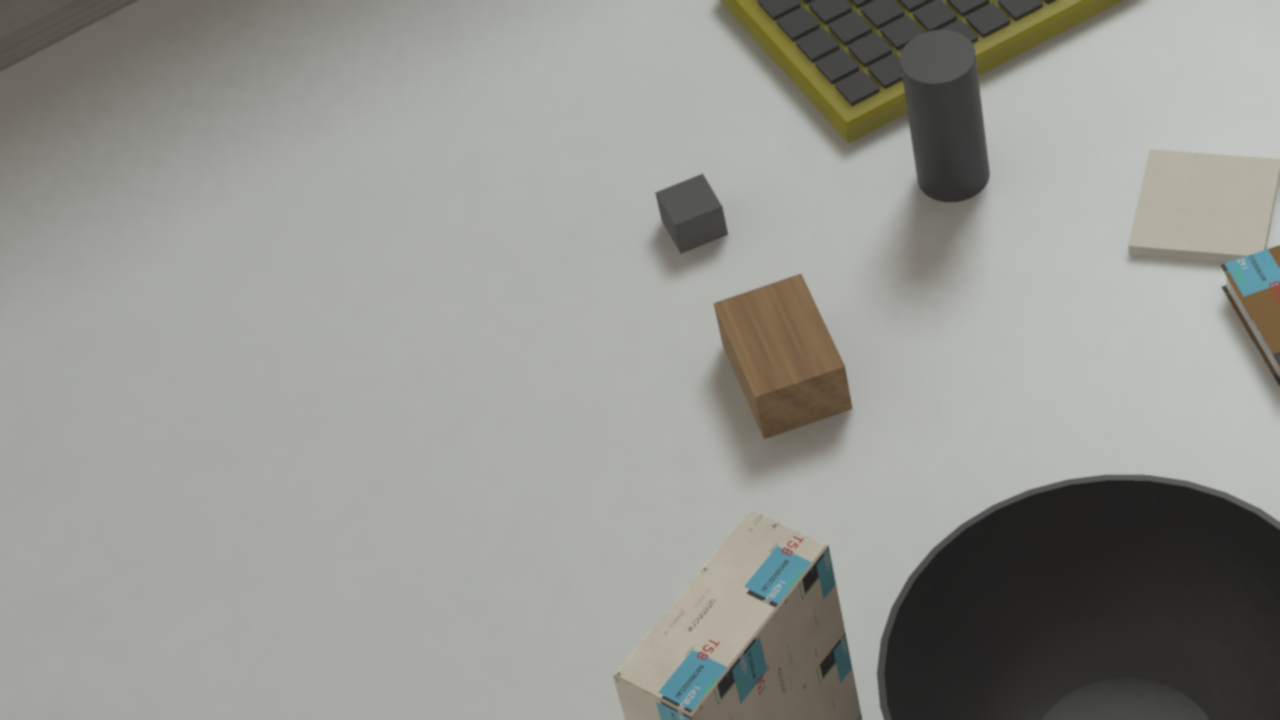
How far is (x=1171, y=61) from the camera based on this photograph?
168.4cm

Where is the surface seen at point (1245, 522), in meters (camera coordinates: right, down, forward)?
(0.249, 0.067, 1.417)

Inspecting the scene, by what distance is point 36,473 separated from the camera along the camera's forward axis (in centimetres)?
162.8

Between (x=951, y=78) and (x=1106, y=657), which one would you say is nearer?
(x=1106, y=657)

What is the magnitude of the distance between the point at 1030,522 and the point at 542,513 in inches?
9.46

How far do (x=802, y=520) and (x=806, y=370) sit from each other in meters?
0.07

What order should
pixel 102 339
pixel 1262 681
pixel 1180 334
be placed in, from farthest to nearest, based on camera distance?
pixel 102 339 → pixel 1180 334 → pixel 1262 681

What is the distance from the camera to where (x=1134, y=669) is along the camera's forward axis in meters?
1.45

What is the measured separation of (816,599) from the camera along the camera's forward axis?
133.3 cm

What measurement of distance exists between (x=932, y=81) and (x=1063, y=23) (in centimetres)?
14.3

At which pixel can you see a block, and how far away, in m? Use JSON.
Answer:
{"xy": [783, 356], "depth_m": 1.560}

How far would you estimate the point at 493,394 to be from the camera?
1614 mm

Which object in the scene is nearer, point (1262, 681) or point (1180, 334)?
point (1262, 681)

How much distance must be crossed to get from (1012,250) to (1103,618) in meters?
0.23

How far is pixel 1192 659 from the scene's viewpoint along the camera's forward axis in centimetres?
144.4

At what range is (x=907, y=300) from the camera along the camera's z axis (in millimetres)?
1611

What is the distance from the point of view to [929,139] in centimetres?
161.7

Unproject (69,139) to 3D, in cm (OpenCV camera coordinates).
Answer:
(-29.4, -11.4, 177.4)
